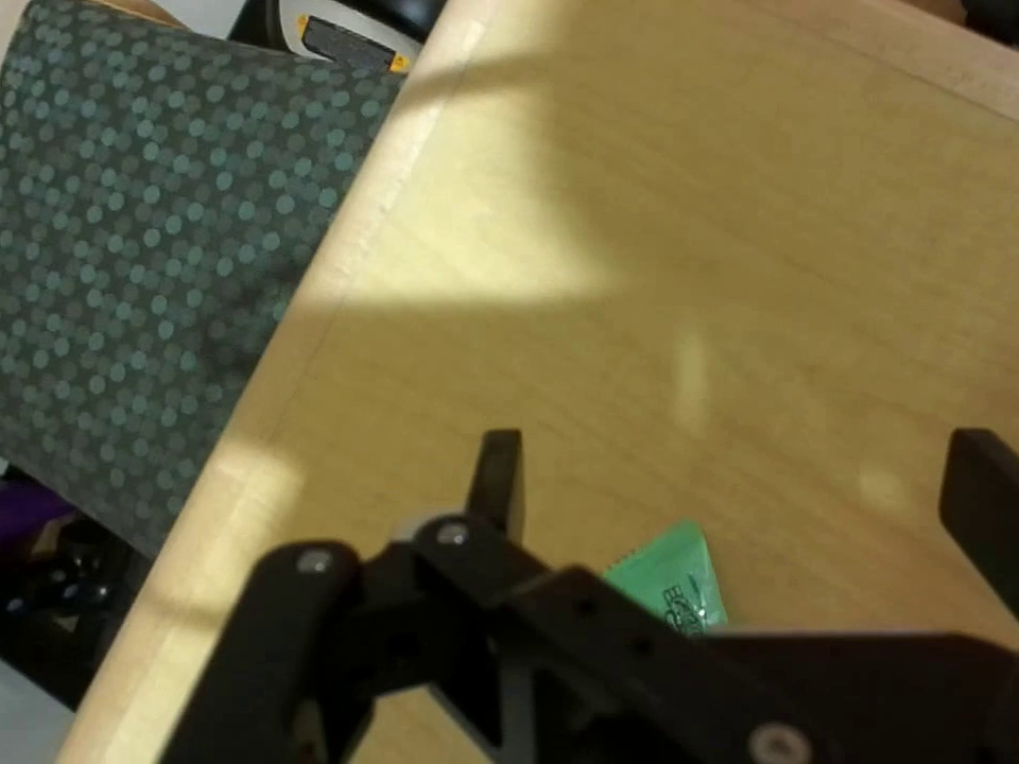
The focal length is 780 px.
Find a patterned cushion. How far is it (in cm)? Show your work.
Position in the image: (175, 141)
Endpoints: (3, 455), (216, 42)
Apparent size = √((216 - 3)² + (455 - 42)²) = 465 px
True size ≈ 37.1 cm
Depth = focal length × true size / apparent size = 780 × 37.1 / 465 = 62.2 cm
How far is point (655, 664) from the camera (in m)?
0.082
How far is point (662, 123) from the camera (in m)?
0.244
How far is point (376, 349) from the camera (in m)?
0.258
